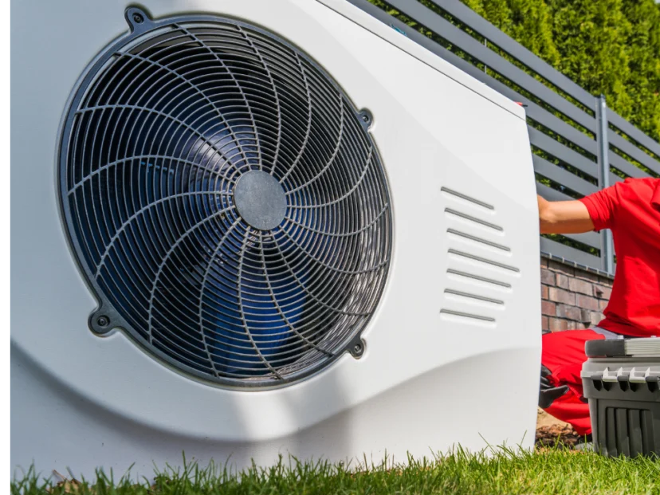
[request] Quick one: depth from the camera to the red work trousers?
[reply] Somewhere near 7.9 ft.
